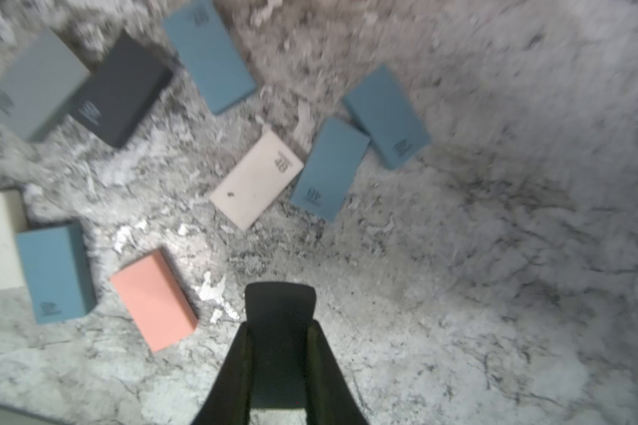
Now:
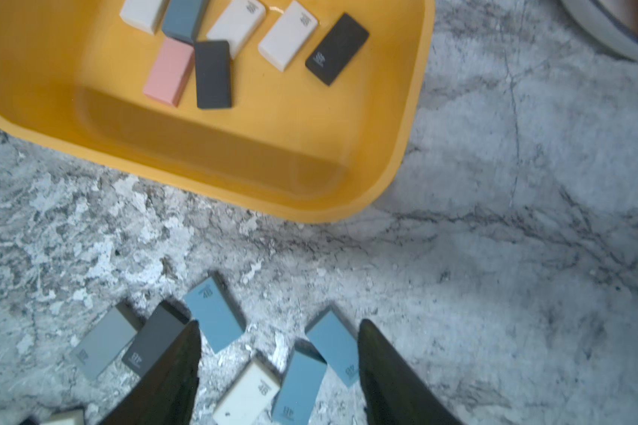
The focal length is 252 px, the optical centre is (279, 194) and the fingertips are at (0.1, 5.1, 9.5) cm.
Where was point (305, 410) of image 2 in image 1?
[338, 193]
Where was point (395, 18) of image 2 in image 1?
out of view
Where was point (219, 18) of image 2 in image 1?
out of view
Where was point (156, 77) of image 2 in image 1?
out of view
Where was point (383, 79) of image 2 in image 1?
out of view
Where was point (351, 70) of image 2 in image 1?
out of view
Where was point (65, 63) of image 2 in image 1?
out of view
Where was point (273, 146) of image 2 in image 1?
out of view
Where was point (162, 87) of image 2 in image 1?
out of view
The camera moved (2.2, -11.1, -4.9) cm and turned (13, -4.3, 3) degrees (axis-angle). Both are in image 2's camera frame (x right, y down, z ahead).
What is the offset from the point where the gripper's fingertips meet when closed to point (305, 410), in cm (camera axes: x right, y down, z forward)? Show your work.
Match in image 1: (338, 193)
Lens distortion: small, but non-square pixels can throw off triangulation
Depth by eye ~ 17.3 cm
Right of the camera ~ 1.8 cm
Down from the camera ~ 13.9 cm
Offset = (right, down, depth) - fingertips = (1.8, 13.9, 17.3) - (0.1, 5.1, 9.5) = (1.7, 8.8, 7.8) cm
Would the fingertips close on that exact spot? no
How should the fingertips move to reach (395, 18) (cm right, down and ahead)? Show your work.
Match in image 1: out of view, so can't triangulate
Depth by eye ~ 16.4 cm
Right of the camera ~ 7.6 cm
Down from the camera ~ -10.7 cm
Offset = (right, down, depth) - fingertips = (7.6, -10.7, 16.4) - (0.1, 5.1, 9.5) = (7.5, -15.8, 6.9) cm
Would the fingertips close on that exact spot? no
